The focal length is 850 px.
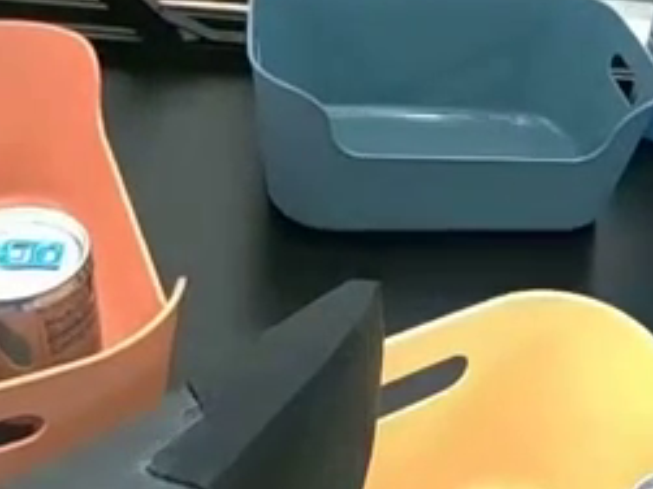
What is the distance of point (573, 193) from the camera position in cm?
56.7

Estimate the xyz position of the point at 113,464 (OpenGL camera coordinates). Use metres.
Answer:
(-0.015, -0.016, -0.067)

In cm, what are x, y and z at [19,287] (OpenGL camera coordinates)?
(-10.6, -1.4, -33.0)

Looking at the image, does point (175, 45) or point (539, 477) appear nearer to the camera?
point (539, 477)

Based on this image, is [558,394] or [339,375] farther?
[558,394]

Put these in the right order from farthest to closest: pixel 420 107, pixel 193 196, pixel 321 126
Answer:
pixel 420 107 → pixel 193 196 → pixel 321 126

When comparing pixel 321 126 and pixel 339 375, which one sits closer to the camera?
pixel 339 375

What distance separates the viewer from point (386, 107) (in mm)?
698

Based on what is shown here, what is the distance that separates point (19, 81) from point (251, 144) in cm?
18.1

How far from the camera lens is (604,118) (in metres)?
0.62

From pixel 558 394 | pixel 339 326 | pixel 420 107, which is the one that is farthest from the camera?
pixel 420 107

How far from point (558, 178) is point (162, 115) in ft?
1.01

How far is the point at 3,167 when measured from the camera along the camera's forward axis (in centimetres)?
53.9

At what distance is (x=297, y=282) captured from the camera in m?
0.55

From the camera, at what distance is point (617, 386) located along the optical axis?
37.0 centimetres

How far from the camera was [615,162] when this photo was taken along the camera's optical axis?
554 mm

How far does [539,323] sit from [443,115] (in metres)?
0.36

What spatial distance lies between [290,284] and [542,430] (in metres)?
0.20

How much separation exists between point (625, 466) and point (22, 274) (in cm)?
26.3

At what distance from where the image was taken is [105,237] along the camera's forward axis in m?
0.53

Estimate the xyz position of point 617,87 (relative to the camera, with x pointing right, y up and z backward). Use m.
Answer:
(0.221, 0.119, -0.611)

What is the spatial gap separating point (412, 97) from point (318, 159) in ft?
0.62

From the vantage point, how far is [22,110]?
1.718 feet
